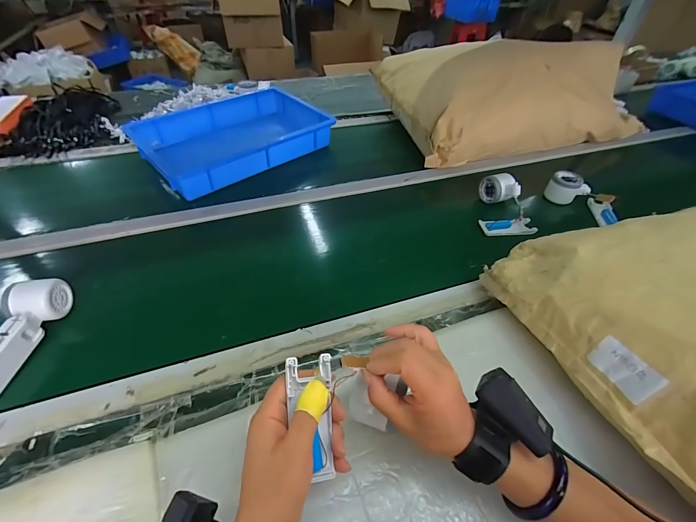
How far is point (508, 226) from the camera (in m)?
0.615
